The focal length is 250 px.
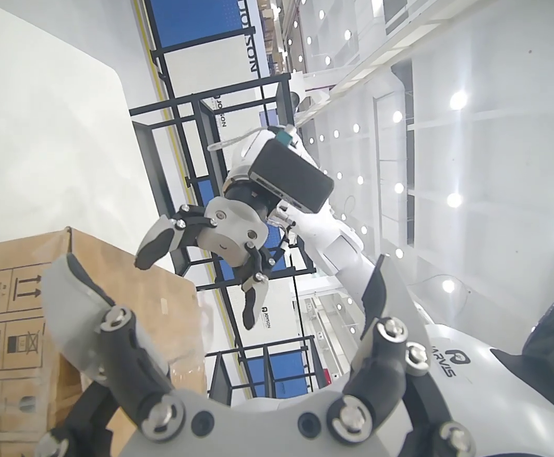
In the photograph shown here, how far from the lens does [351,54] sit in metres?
5.14

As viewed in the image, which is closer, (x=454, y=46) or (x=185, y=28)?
(x=185, y=28)

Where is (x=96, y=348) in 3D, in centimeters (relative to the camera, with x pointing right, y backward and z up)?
(-5.8, -7.1, -3.8)

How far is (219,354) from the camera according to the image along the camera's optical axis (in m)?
1.68

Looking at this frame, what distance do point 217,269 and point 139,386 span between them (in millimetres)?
3385

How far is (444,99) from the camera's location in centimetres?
438.5

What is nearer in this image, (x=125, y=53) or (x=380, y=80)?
(x=125, y=53)

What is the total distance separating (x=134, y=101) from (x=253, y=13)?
64.47 inches

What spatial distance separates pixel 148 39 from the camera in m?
2.52

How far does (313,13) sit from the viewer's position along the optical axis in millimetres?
5329

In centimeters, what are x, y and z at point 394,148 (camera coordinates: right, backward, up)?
(240.0, -535.2, 162.1)

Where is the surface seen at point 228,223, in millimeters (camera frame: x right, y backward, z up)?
(-50, -260, 6)

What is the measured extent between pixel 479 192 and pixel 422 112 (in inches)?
68.84

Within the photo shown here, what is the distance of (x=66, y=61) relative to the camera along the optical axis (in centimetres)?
42.3

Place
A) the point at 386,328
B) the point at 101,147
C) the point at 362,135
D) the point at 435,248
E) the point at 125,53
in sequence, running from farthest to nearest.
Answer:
the point at 362,135
the point at 435,248
the point at 125,53
the point at 101,147
the point at 386,328

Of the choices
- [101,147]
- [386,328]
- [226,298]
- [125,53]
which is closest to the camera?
[386,328]

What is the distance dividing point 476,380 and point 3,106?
75.3 cm

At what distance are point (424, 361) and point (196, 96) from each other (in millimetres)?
1032

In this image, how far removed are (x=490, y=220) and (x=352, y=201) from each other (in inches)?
116.16

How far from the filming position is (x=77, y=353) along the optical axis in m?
0.07

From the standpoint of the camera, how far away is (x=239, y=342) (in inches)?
135.37

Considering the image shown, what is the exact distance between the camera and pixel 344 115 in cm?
633.8

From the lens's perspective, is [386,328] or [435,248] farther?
[435,248]
